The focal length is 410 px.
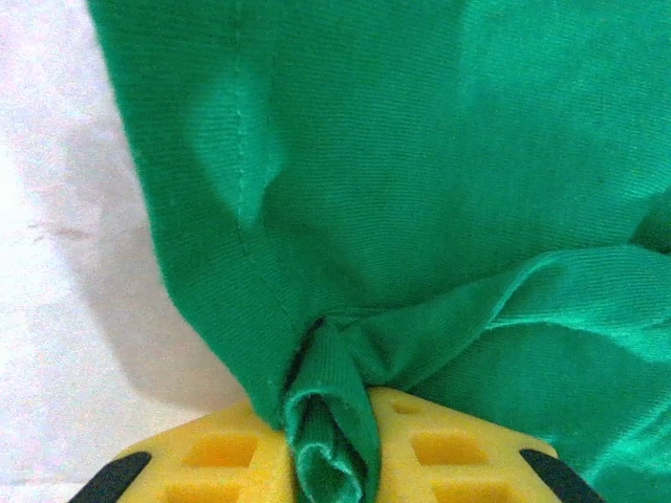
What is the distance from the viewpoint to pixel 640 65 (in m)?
0.098

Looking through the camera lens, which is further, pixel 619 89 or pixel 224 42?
pixel 619 89

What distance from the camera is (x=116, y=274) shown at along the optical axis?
7.6 cm

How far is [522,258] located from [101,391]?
96 millimetres

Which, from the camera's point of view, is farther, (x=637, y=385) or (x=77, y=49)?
(x=637, y=385)

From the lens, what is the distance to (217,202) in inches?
2.66

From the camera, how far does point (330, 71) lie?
79 millimetres

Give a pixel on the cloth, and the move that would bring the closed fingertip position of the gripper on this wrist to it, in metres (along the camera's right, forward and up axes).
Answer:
[328, 419], offset (-0.001, -0.024, 0.007)

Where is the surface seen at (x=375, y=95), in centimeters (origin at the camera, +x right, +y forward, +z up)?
(0.9, 8.3, 3.2)

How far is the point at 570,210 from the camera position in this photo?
0.100 m

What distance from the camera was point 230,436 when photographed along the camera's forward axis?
0.071 meters

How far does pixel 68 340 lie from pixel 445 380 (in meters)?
0.077

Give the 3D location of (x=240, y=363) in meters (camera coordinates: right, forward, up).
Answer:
(-0.015, 0.069, -0.018)

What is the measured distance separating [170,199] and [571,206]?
0.092 metres

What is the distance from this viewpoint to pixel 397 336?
87 mm

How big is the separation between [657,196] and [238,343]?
11.0 cm

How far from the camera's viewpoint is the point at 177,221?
0.206 feet
